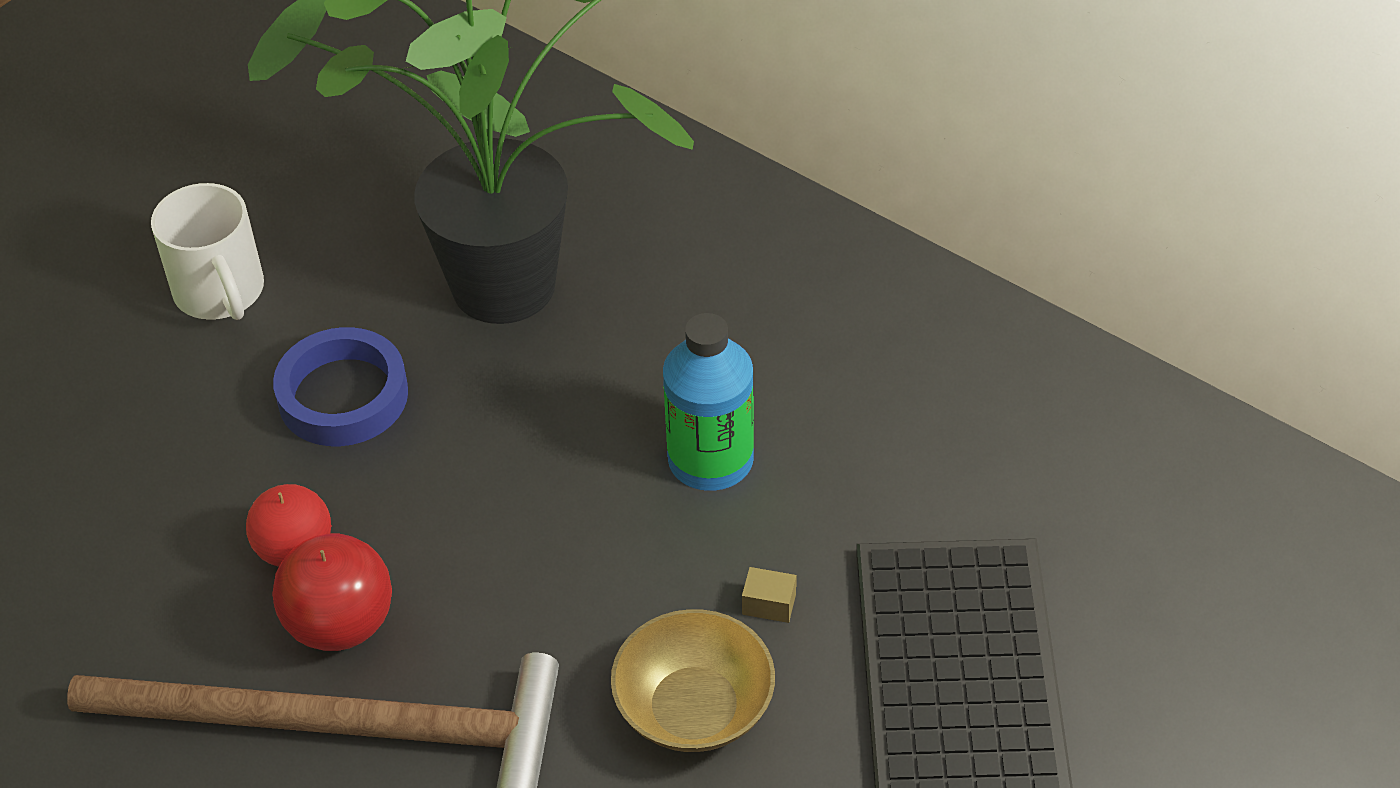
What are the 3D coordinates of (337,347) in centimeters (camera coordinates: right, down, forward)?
(-28.3, -3.6, 173.0)

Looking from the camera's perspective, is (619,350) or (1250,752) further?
(619,350)

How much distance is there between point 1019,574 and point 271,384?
0.60 meters

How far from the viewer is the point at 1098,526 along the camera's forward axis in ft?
5.31

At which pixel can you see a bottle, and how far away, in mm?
[709, 406], 1574 mm

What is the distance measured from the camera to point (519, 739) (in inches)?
58.37

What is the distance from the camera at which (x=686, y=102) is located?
219.4 centimetres

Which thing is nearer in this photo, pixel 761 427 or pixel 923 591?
pixel 923 591

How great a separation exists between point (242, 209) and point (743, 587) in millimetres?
506

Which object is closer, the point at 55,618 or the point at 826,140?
the point at 55,618

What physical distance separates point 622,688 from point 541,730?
62 millimetres

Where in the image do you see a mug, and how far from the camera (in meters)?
(212,268), 1.730 meters

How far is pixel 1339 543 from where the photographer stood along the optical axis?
63.12 inches

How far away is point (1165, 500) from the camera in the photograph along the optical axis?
5.355ft

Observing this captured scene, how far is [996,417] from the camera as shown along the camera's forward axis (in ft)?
5.54

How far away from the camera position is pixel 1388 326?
5.851ft

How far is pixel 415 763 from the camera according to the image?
1.50 meters

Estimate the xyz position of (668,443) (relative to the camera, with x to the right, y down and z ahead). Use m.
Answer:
(-0.023, 0.037, 1.641)

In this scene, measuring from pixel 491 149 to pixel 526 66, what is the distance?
0.30m
